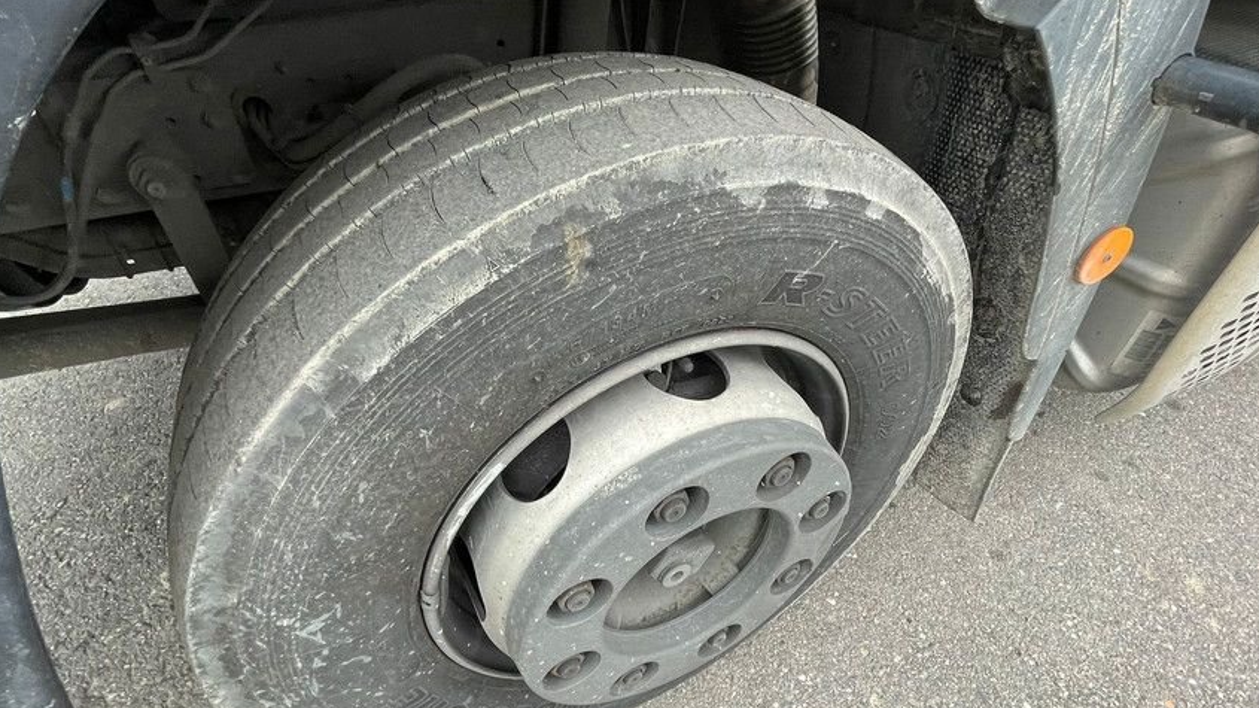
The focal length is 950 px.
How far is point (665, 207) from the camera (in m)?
0.881
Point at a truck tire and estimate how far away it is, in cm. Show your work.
Position in the image: (498, 354)
Edges: (186, 641), (900, 164)
Size in the image = √((900 − 186)² + (641 − 164)²) = 859 px
Physical size ≈ 85.7 cm
Depth = focal length × physical size ÷ size in the image = 950 × 85.7 ÷ 859 = 94.8 cm
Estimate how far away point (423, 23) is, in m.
1.328
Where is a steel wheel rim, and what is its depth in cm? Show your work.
Position in the image: (450, 531)
Edges: (420, 592), (820, 351)
Size in the image = √((820 − 420)² + (592 − 351)²) = 467 px
Physical size ≈ 50.8 cm
Depth = focal length × physical size ÷ size in the image = 950 × 50.8 ÷ 467 = 103.3 cm
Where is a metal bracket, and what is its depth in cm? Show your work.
Position in the image: (182, 215)
Edges: (142, 149), (218, 280)
Size in the image = √((218 − 142)² + (280 − 149)²) = 151 px
Physical size ≈ 19.9 cm
Depth = focal length × physical size ÷ size in the image = 950 × 19.9 ÷ 151 = 125.2 cm
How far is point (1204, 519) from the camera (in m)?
1.758
